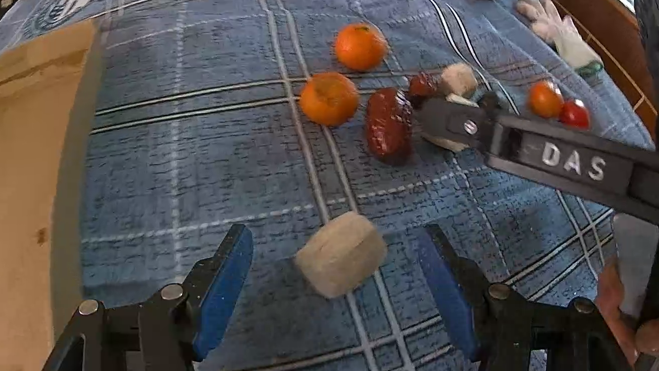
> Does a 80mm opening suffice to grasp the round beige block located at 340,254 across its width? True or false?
True.
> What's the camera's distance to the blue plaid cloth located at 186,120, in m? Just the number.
0.17
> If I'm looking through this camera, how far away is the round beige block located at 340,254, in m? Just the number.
0.11
